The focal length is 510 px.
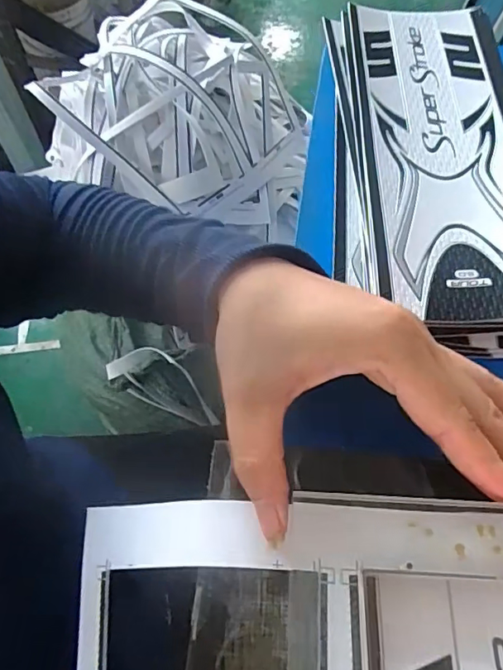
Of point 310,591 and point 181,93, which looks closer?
point 310,591

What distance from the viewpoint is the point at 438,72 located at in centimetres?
33.7

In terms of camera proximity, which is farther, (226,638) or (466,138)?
(466,138)

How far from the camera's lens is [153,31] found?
655 mm

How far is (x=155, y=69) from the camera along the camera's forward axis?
1.998 ft

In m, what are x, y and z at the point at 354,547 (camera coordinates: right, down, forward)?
(0.039, 0.080, 0.197)

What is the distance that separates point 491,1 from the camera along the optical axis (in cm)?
189.6

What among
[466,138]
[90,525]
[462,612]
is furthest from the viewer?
[466,138]

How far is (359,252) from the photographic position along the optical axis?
0.945ft

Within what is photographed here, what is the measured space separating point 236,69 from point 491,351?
51.6 centimetres

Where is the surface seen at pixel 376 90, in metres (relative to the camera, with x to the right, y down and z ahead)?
(0.084, -0.163, 0.327)

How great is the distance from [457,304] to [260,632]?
0.554ft

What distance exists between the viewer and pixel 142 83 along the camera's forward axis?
2.115 ft

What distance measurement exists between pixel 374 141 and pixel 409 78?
0.070 m

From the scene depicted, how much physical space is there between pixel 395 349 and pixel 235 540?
0.097 meters

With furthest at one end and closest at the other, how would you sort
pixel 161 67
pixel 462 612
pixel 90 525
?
pixel 161 67
pixel 90 525
pixel 462 612

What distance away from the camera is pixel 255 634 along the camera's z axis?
19.3cm

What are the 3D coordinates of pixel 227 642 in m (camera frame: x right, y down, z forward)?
(-0.008, 0.111, 0.192)

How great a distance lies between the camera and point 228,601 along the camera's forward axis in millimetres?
199

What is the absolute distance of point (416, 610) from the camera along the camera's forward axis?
18.9 centimetres

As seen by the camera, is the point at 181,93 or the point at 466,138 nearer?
the point at 466,138

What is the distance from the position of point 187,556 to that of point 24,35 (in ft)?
6.941

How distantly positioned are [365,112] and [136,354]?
0.482m
